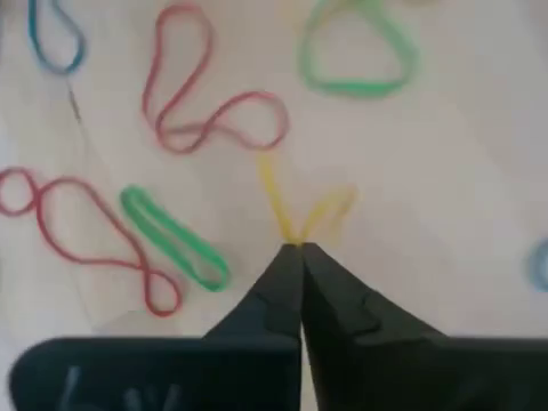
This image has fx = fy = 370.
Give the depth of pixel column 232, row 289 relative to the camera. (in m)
Approximately 0.199 m.

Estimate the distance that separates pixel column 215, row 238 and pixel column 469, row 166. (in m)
That's roughly 0.138 m.

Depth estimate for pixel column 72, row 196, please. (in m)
It's about 0.205 m away.

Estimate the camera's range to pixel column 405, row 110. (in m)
Roughly 0.198 m.

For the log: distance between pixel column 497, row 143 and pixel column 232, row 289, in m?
The distance is about 0.157 m.

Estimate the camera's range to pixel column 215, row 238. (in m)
0.201 m or so.

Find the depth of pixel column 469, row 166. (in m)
Roughly 0.195 m.

